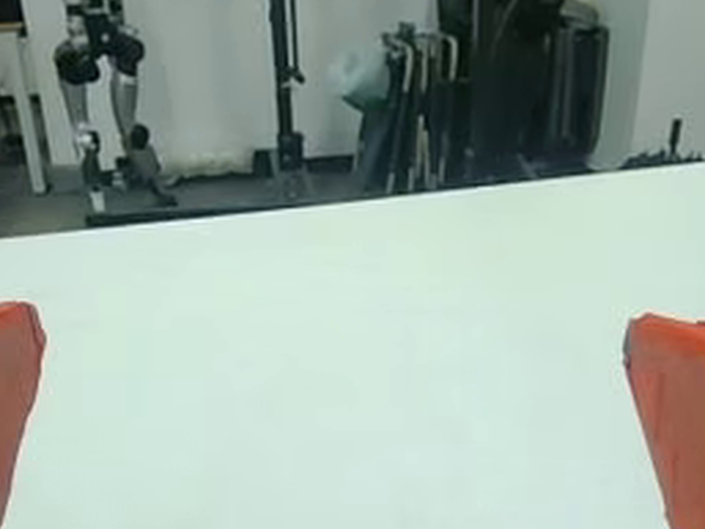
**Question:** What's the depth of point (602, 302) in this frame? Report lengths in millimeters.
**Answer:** 504 mm

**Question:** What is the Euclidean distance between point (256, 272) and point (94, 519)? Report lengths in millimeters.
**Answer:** 274 mm

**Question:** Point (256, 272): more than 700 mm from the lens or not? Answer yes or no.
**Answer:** no

